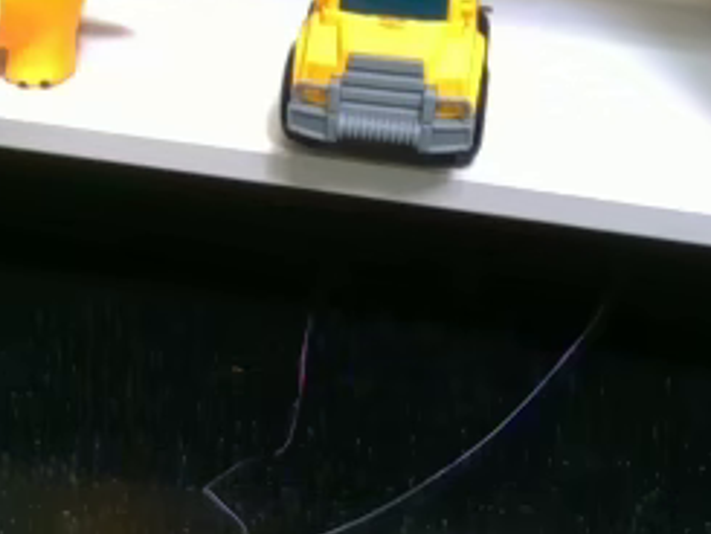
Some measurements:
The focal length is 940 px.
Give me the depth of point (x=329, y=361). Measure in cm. roughly 36 centimeters
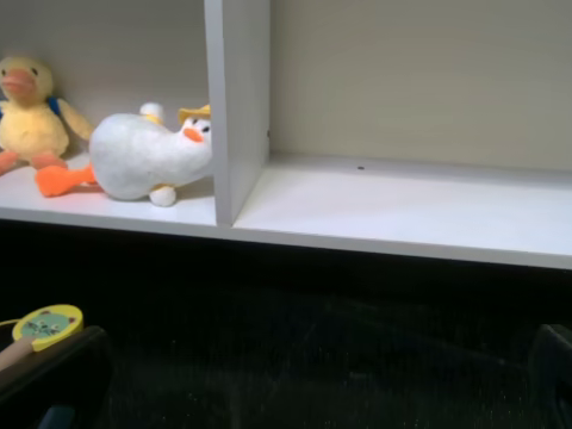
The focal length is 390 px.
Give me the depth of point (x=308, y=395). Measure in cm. roughly 28 centimeters
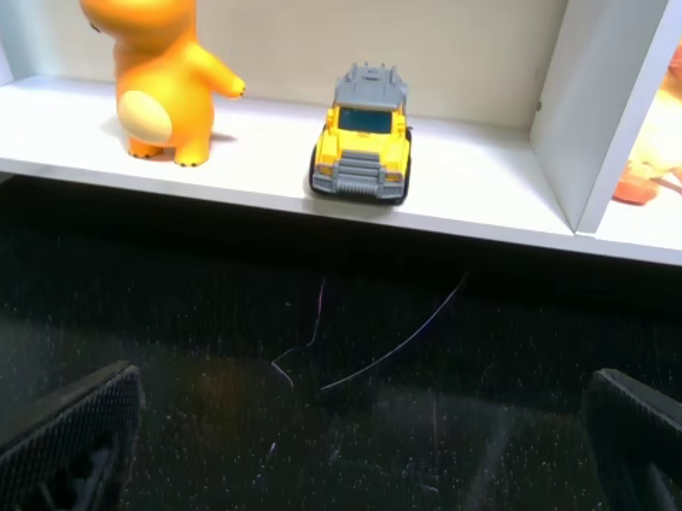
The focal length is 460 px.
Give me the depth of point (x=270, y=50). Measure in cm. roughly 44 centimeters
